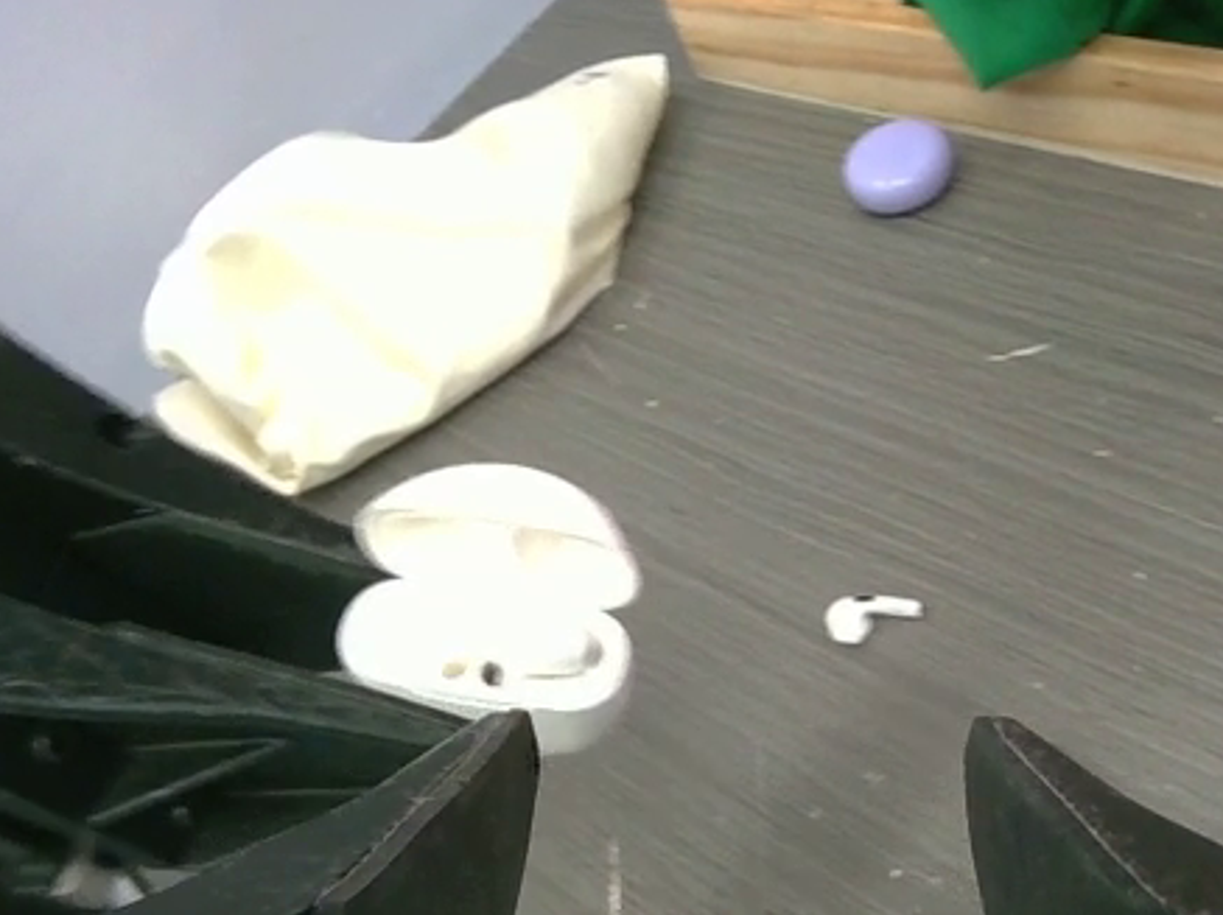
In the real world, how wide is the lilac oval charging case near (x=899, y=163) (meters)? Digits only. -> 0.050
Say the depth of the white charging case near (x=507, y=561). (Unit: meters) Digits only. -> 0.184
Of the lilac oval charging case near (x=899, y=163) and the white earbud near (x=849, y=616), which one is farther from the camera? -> lilac oval charging case
